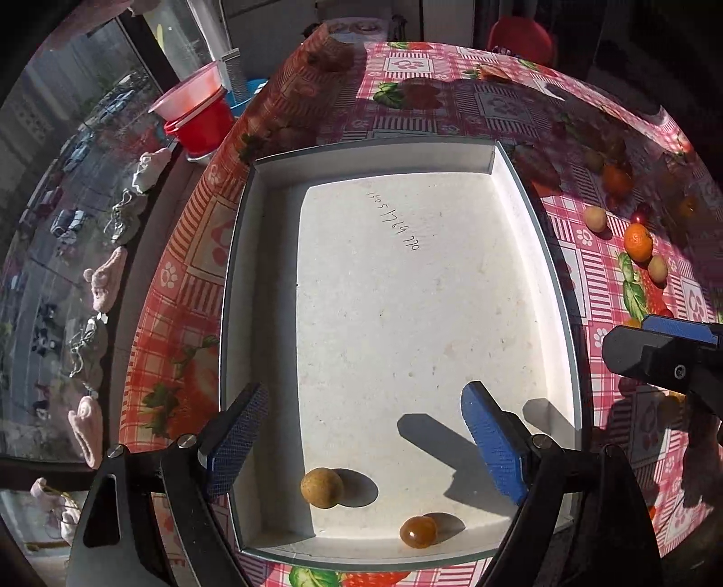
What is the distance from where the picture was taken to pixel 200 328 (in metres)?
0.182

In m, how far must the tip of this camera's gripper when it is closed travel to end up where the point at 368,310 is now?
0.064

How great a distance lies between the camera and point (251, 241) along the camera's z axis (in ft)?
0.643

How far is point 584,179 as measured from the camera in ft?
0.692

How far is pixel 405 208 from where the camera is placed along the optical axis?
0.684 ft

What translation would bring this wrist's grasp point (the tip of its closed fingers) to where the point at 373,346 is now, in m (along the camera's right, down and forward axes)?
(0.006, -0.010, 0.048)

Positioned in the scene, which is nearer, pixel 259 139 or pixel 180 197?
pixel 259 139

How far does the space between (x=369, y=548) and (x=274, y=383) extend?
0.129 meters

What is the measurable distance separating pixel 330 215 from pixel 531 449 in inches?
8.03

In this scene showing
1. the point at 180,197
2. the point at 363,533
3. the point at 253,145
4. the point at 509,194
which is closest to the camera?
the point at 363,533

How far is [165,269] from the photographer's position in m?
0.156

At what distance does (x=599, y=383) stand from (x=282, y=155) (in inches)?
12.27

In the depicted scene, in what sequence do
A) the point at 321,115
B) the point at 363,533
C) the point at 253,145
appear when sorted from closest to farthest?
the point at 363,533 < the point at 253,145 < the point at 321,115

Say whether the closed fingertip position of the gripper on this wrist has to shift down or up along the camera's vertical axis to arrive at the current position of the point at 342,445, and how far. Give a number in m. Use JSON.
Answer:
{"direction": "down", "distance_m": 0.052}

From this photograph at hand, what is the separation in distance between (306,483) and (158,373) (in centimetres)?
12.4

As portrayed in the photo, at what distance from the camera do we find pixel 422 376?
0.169 m

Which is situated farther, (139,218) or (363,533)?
(139,218)

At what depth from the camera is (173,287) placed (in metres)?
0.166

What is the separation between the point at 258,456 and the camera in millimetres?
162

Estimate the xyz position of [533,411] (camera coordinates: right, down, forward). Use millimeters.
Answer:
(113, 69, 153)

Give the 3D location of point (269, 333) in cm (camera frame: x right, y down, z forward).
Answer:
(-6.7, 1.8, 18.7)

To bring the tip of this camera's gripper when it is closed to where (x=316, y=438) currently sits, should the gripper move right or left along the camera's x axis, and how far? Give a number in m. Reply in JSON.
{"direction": "left", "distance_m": 0.031}

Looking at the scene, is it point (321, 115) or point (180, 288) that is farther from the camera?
point (321, 115)

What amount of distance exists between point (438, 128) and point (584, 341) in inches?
9.81

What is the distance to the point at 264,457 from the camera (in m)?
0.161

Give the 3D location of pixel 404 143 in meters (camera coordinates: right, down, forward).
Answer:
(0.032, -0.132, 0.195)

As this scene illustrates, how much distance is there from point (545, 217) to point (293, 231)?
216 mm
